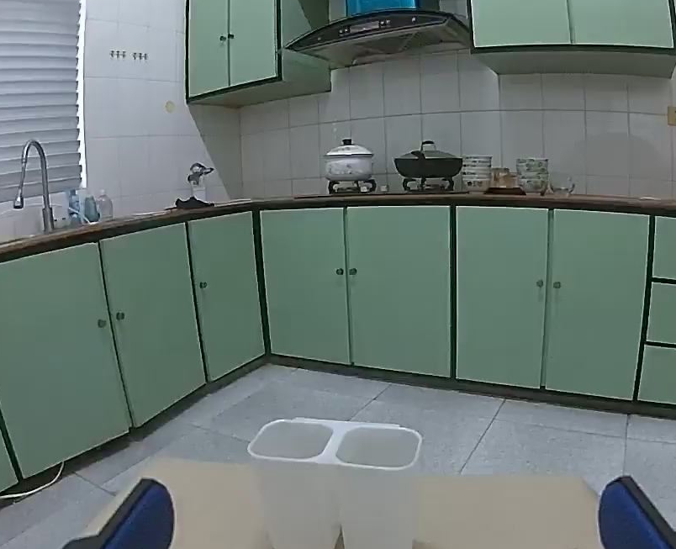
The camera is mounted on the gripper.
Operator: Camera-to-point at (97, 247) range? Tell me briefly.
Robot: 161 cm, roughly.
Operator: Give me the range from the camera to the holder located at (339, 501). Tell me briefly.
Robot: Approximately 43 cm.
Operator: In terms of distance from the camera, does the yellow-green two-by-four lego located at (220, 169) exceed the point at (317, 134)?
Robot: I can't find the yellow-green two-by-four lego in this picture.
